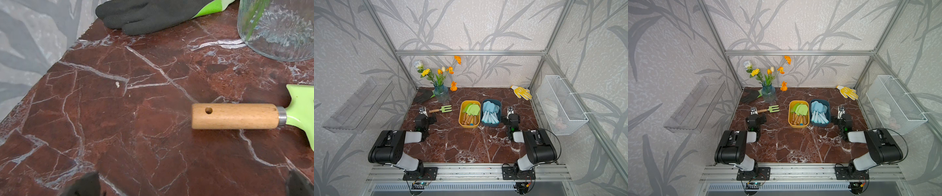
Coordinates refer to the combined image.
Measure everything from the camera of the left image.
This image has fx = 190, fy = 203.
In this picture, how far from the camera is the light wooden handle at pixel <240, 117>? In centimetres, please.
The light wooden handle at pixel <240, 117> sits about 15.9 cm away.
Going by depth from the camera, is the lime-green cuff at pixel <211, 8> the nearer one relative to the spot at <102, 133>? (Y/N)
N
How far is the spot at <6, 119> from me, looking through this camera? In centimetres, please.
It's about 23.4 cm away.
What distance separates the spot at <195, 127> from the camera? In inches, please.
The camera is 6.7 in from the spot at <195, 127>.
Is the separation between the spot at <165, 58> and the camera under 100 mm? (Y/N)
N
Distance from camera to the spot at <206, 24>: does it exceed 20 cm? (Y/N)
Y
